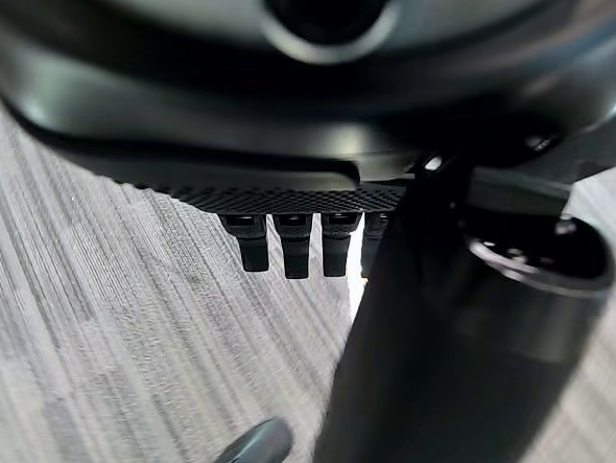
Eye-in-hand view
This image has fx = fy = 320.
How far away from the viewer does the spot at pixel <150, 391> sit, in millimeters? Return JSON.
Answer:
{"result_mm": 551}
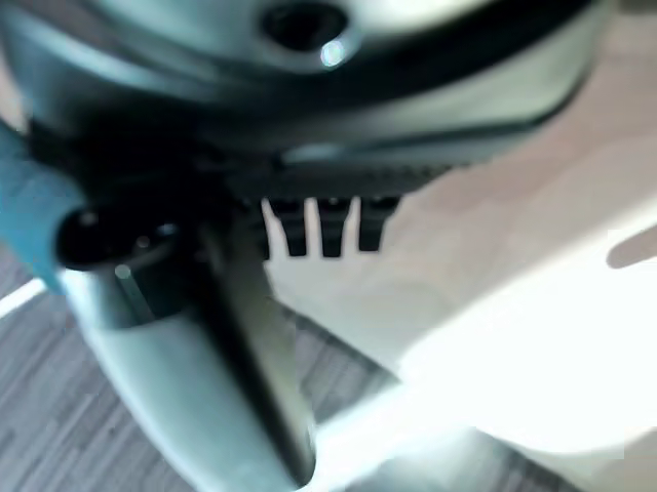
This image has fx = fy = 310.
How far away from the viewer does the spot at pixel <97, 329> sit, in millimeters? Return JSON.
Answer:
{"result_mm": 62}
